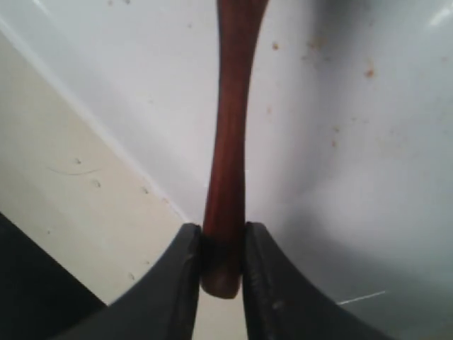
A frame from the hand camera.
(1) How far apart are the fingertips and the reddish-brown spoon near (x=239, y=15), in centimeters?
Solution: Roughly 7.4 cm.
